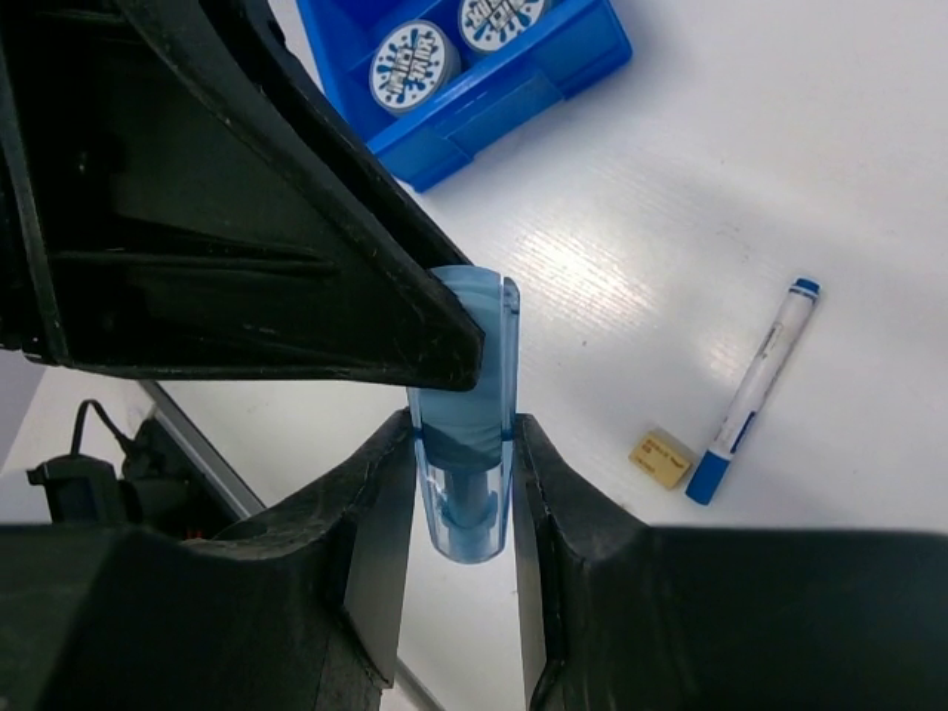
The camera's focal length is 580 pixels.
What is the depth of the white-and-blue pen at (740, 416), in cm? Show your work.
True size ≈ 14.3 cm
Opposite edges: (696, 502), (811, 281)
Apparent size = √((811 − 696)² + (502 − 281)²) = 249 px
Depth = focal length × true size ÷ apparent size = 580 × 14.3 ÷ 249 = 33.3 cm
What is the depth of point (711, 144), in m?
0.368
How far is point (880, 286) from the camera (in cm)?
32.0
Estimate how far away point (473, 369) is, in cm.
12.1
